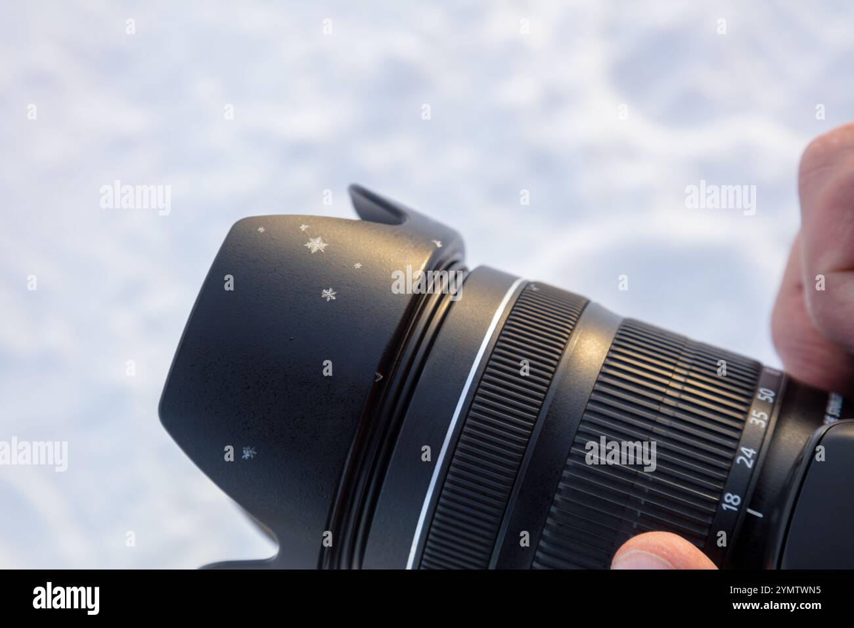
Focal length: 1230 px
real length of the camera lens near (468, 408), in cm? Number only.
12.8
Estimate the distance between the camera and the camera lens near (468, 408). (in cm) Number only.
25.3
